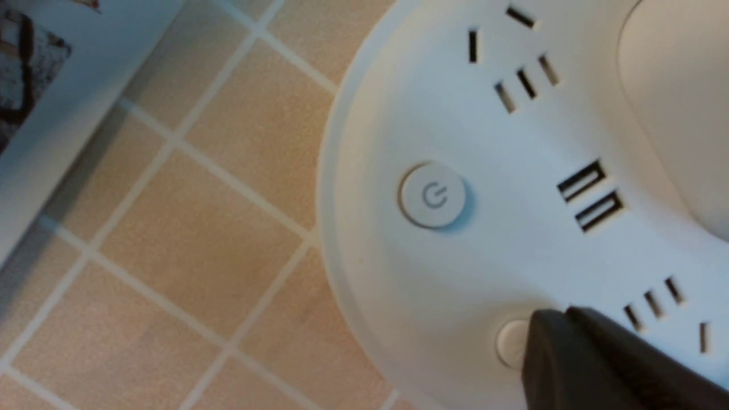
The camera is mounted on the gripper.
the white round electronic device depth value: 12.3 cm
